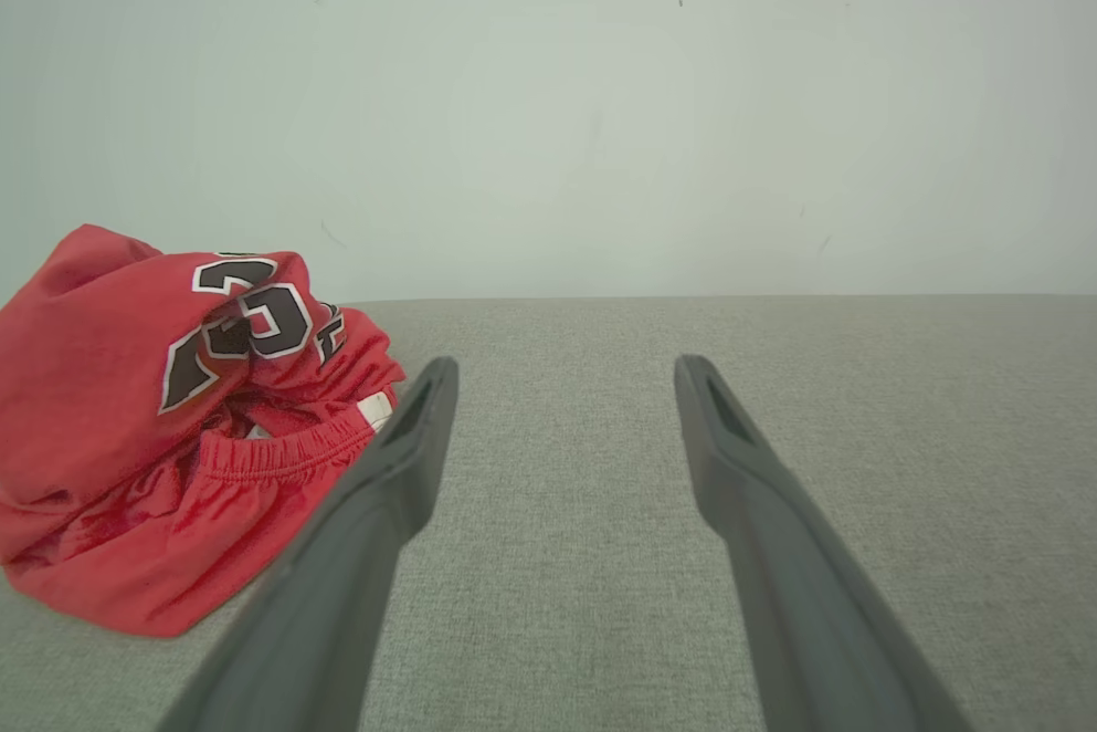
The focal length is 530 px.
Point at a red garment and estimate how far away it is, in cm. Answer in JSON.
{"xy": [154, 352], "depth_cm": 21.9}
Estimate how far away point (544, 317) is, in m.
0.43
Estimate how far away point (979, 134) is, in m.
0.55
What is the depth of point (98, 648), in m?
0.21
